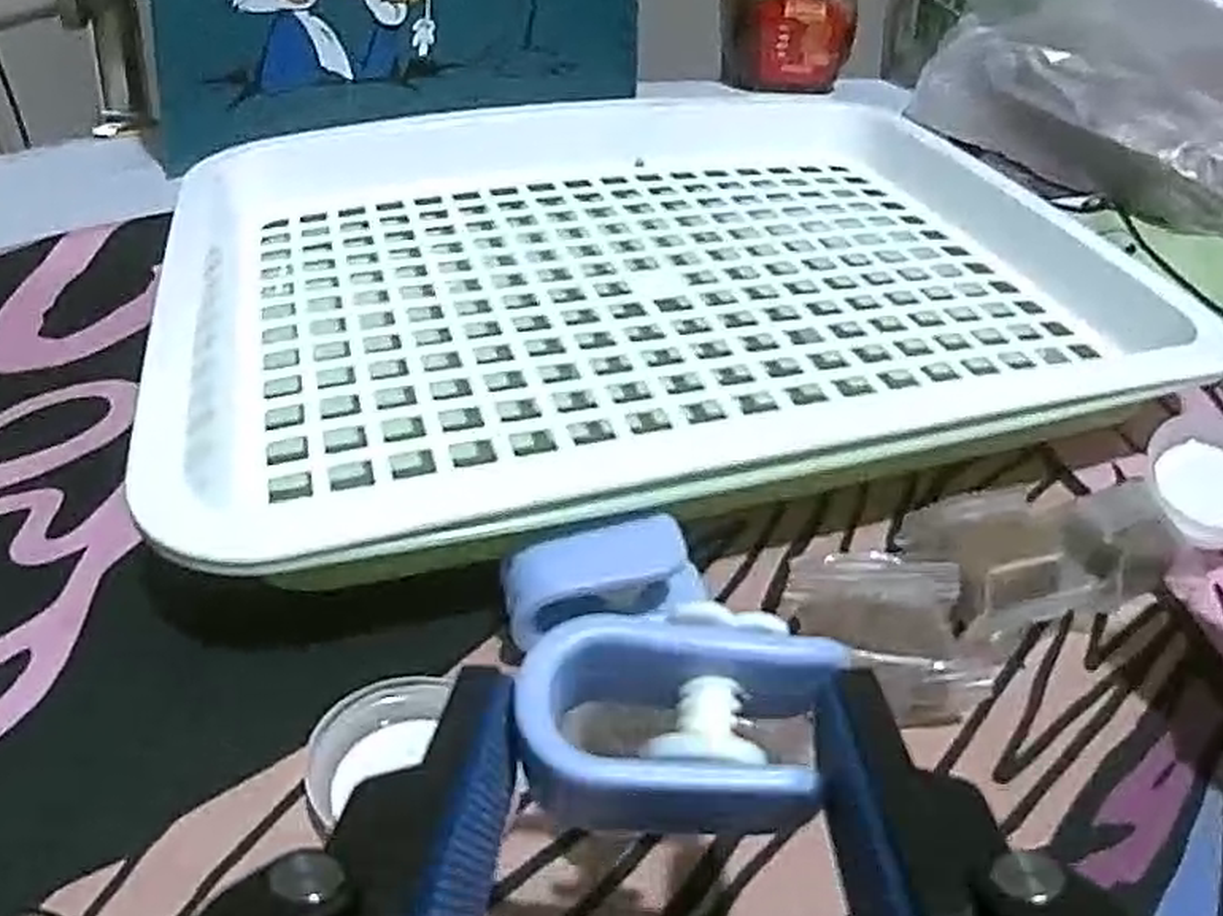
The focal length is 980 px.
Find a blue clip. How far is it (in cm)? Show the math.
Pixel: (710, 673)
Opposite edges: (668, 832), (686, 623)
Apparent span = sqrt((686 - 668)^2 + (832 - 623)^2) = 210 px
True span ≈ 2.6 cm
Depth = focal length * true span / apparent span = 980 * 2.6 / 210 = 12.1 cm
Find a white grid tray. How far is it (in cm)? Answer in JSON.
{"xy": [462, 330], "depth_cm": 29.5}
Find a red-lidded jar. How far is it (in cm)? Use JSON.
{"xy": [790, 7], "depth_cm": 56.0}
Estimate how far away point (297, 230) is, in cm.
35.3
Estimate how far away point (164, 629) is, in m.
0.202
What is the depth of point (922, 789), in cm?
9.3
